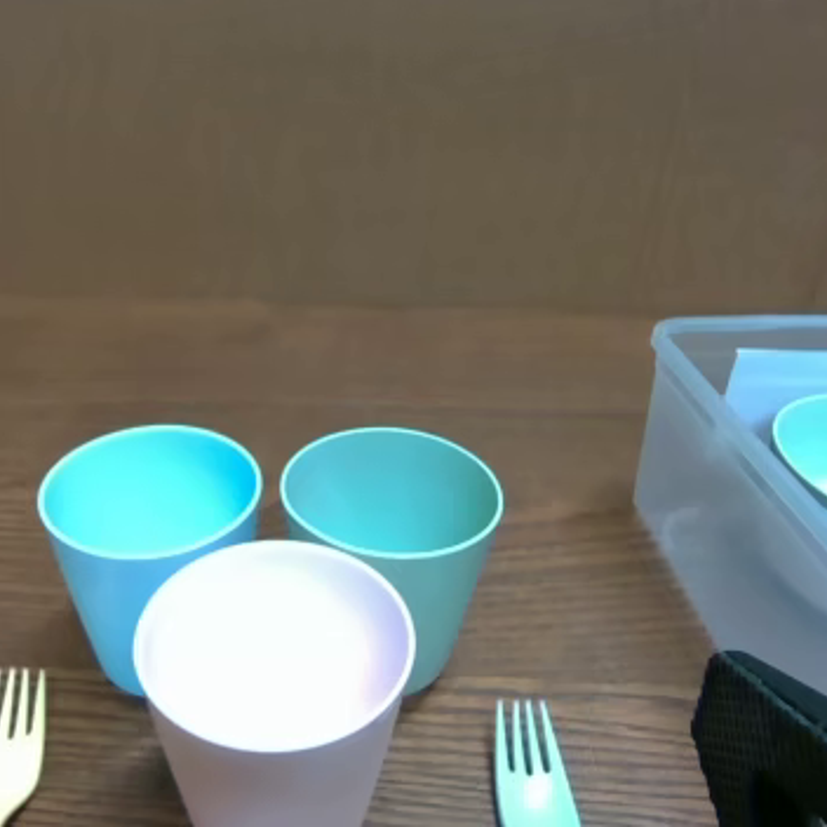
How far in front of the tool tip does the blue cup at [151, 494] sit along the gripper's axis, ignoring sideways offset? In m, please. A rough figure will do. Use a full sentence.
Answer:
To be level with the blue cup at [151, 494], the gripper must still advance 0.18 m.
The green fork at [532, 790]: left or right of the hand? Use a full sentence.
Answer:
In the photo, the green fork at [532, 790] is found to the right of the gripper.
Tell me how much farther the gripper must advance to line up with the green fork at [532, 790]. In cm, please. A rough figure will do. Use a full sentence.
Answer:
In the pointing direction, the distance still to close between the jaws and the green fork at [532, 790] is 10 cm.
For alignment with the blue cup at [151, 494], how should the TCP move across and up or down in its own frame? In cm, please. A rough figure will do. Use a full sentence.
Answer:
Aligning the claw with the blue cup at [151, 494] in the tool frame takes 7 cm to the left and 9 cm down.
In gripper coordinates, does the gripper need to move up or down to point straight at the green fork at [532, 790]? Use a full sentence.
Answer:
To aim directly at the green fork at [532, 790], the end effector must shift, in its own frame, down.
